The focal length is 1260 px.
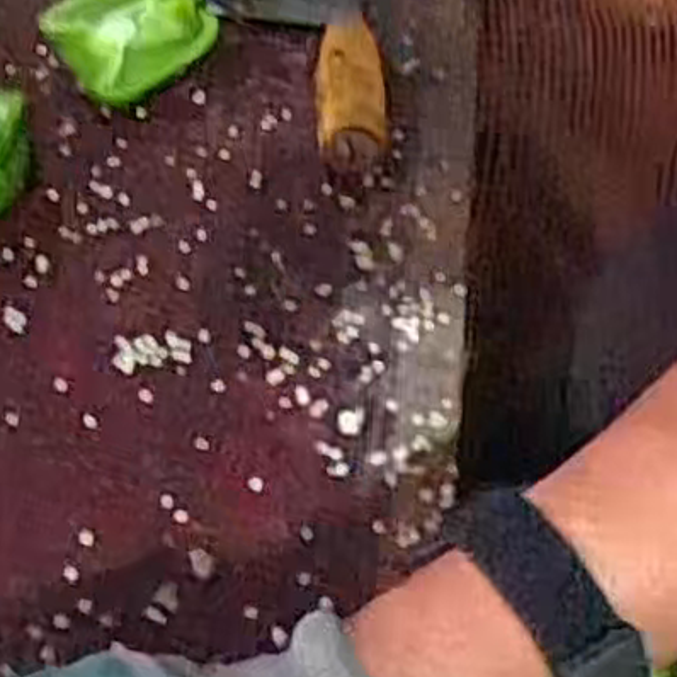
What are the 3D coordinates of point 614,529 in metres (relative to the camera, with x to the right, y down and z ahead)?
(0.066, 0.046, 0.303)

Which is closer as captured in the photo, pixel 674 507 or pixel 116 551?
pixel 674 507

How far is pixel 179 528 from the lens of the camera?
0.468 meters

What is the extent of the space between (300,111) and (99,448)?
7.54 inches

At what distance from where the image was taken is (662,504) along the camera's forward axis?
11.89 inches

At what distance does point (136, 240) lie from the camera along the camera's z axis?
1.809ft

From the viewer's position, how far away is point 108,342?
0.520 m

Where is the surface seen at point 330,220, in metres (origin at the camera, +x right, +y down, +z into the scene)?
(-0.003, -0.051, 0.546)

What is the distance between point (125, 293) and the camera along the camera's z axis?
535 mm

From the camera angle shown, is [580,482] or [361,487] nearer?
[580,482]

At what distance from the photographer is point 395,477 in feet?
1.556

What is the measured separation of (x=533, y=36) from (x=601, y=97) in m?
0.068

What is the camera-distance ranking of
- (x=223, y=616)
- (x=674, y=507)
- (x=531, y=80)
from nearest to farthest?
(x=674, y=507), (x=223, y=616), (x=531, y=80)

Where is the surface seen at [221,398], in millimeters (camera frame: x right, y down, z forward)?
(-46, 23, 500)

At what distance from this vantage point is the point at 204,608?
453 mm

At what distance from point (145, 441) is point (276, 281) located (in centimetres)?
8.9

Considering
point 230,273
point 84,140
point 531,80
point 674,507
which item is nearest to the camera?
point 674,507

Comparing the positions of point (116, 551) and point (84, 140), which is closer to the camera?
point (116, 551)

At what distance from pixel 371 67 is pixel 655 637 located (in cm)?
33.2

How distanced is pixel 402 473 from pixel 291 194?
0.149 m

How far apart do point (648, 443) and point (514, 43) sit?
1.450 ft

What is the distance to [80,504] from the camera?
475mm

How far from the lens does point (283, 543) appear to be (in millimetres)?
462
